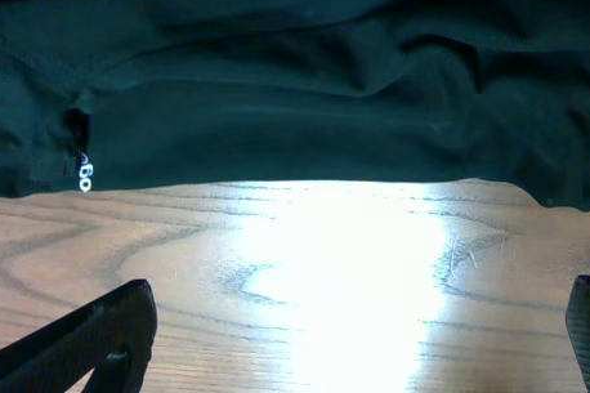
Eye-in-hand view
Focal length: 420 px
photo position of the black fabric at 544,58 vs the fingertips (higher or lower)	Higher
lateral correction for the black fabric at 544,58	Right
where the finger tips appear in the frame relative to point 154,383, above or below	Above
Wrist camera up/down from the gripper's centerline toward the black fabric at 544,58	Up
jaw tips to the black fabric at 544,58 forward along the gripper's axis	11.7 cm
